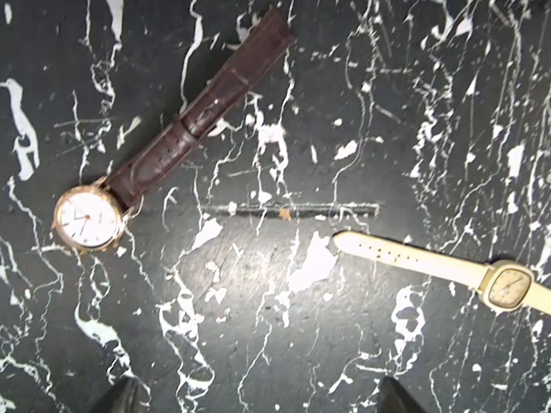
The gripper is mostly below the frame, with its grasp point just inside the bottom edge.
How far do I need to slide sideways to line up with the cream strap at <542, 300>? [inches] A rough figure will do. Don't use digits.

eight inches right

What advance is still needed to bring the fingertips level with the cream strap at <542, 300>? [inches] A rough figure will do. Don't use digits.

five inches

